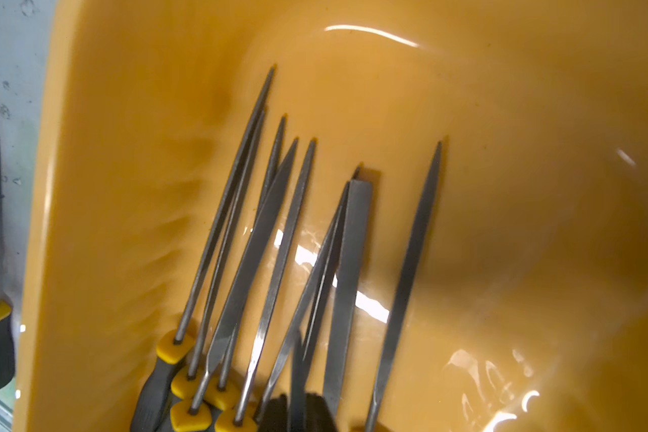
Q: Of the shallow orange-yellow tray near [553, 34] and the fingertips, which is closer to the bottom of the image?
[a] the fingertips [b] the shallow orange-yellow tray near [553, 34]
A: a
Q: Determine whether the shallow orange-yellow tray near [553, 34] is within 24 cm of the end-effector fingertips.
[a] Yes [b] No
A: a
